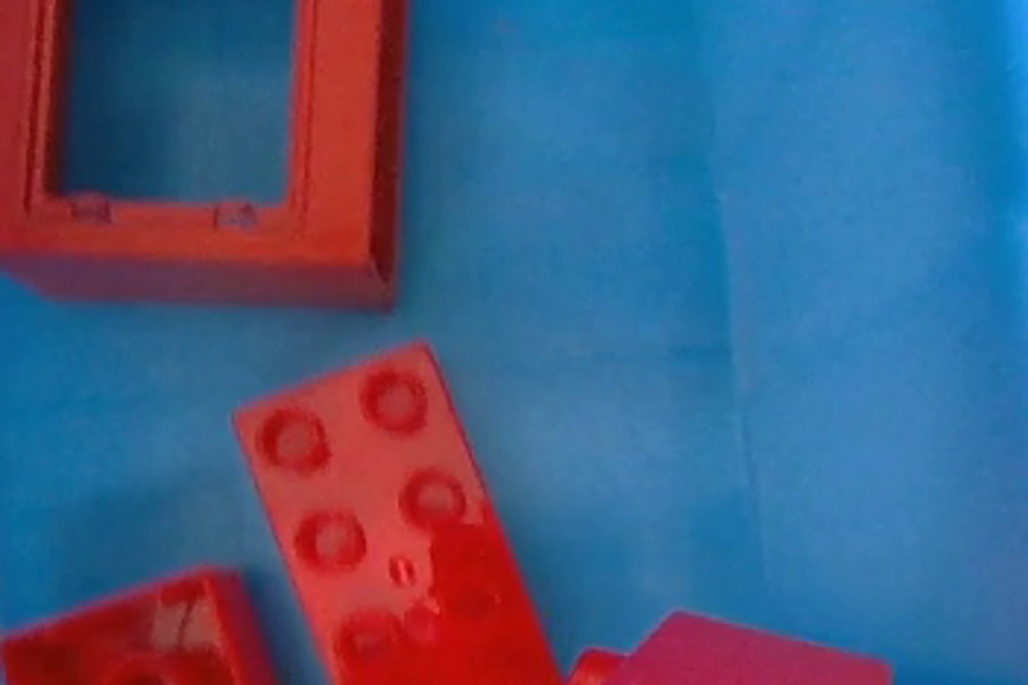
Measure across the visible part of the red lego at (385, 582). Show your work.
Actual span ≈ 3.1 cm
Edge pixels: (304, 614), (504, 537)
Span in pixels = √((504 − 304)² + (614 − 537)²) = 214 px
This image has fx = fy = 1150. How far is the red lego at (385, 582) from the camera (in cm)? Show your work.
Distance = focal length × actual span ÷ span in pixels = 1150 × 3.1 ÷ 214 = 16.7 cm
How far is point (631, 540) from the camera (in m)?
0.191
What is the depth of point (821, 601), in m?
0.161
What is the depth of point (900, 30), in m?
0.114
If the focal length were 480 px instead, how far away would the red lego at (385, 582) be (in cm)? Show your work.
Distance = focal length × actual span ÷ span in pixels = 480 × 3.1 ÷ 214 = 7.0 cm
